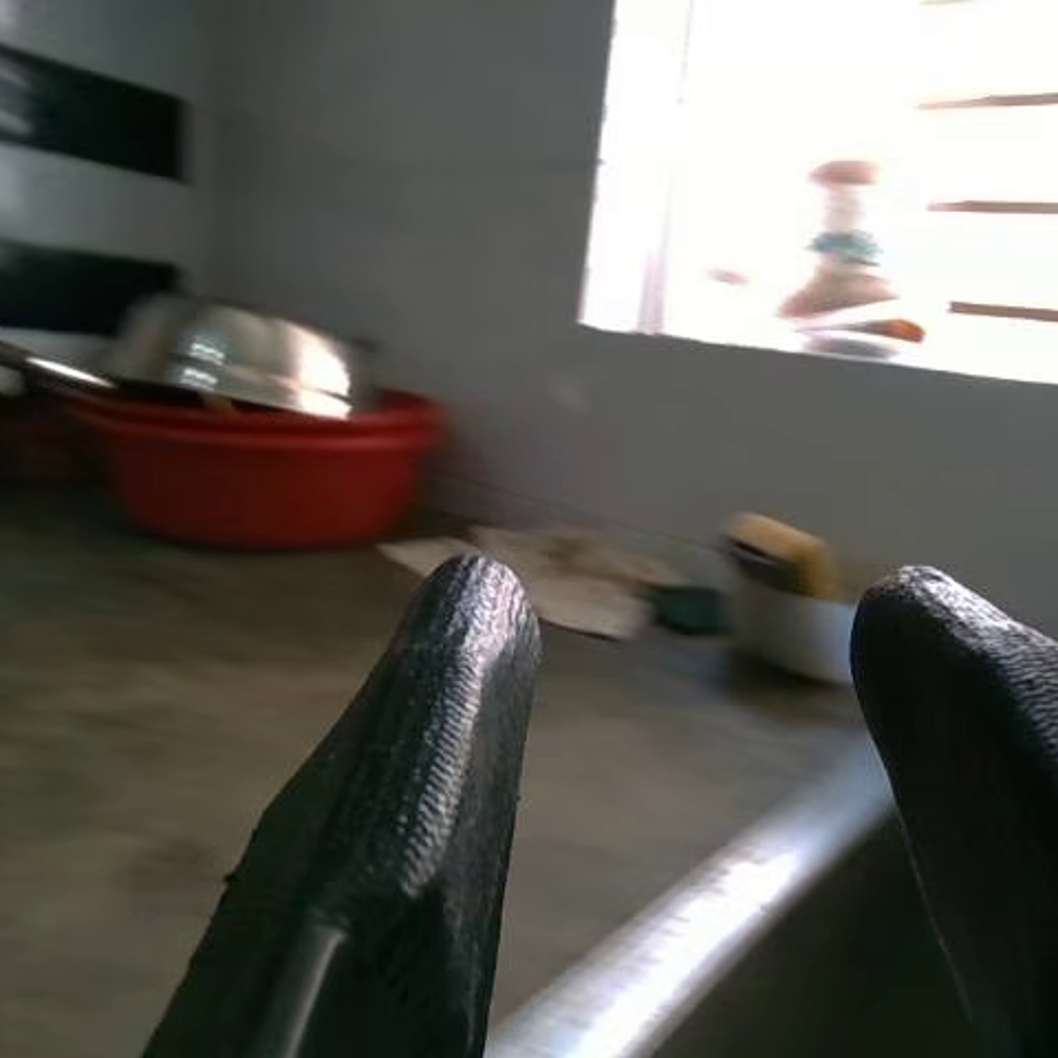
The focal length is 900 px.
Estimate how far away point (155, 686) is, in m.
0.43
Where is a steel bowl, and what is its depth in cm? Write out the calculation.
Pixel: (186, 342)
Edges: (123, 334), (366, 375)
Apparent span = √((366 − 123)² + (375 − 334)²) = 246 px
True span ≈ 19.7 cm
Distance from the camera = focal length × true span / apparent span = 900 × 19.7 / 246 = 72.1 cm
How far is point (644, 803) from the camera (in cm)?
37.8
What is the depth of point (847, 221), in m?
0.86
